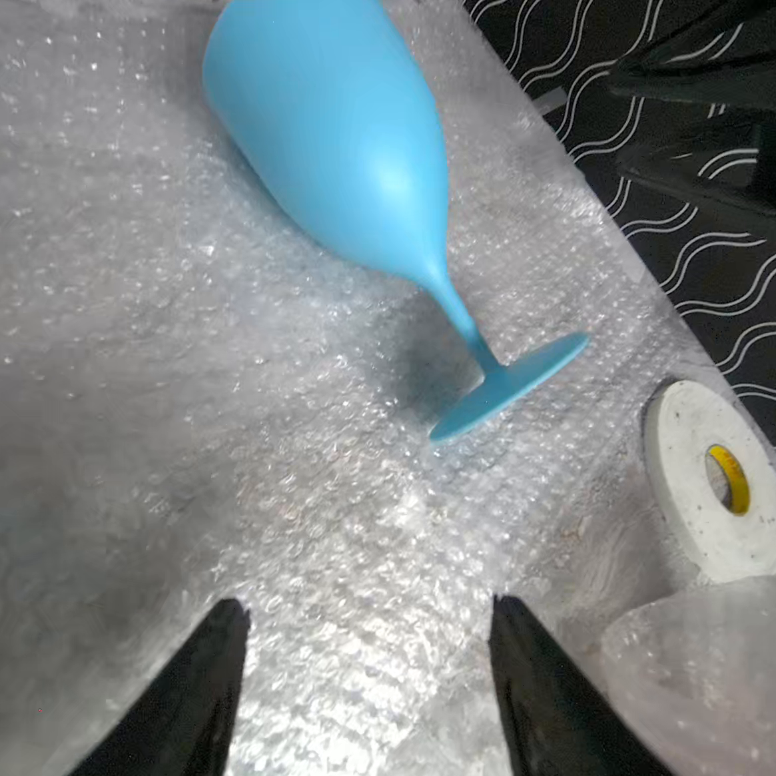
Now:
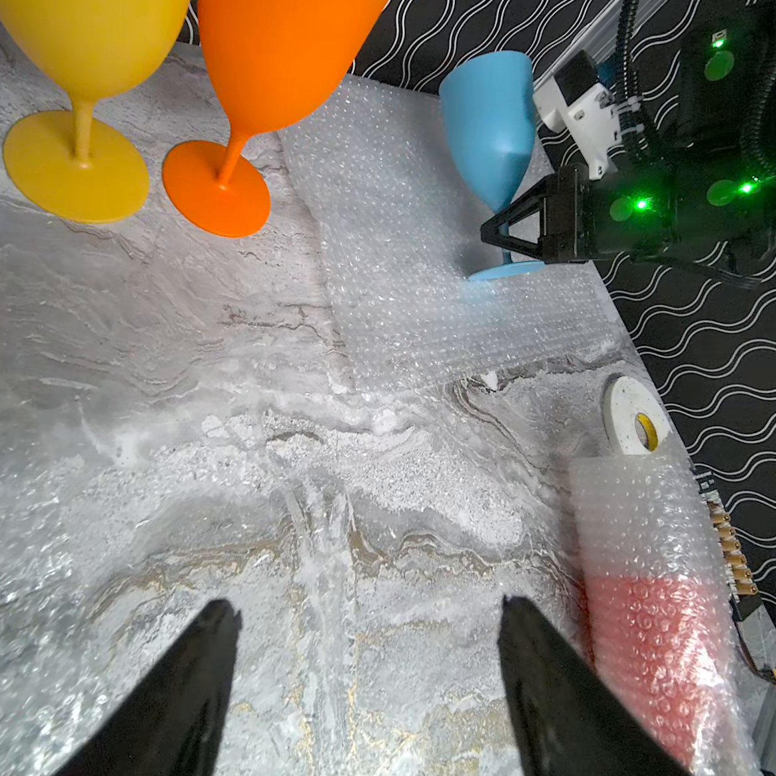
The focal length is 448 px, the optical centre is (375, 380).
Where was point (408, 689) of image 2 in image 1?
out of view
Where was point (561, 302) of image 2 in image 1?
[548, 279]
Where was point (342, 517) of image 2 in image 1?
out of view
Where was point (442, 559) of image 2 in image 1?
out of view
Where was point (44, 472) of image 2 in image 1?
out of view
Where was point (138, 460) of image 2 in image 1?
out of view
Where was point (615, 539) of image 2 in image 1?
out of view
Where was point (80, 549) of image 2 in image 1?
out of view
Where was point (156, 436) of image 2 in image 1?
out of view
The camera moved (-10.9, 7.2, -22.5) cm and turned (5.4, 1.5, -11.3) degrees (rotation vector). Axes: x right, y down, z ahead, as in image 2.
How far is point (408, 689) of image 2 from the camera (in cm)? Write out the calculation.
Match in image 1: out of view, so can't triangulate
Depth ≈ 27.4 cm
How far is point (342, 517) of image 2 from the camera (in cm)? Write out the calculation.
Match in image 1: out of view, so can't triangulate
Depth ≈ 28.8 cm
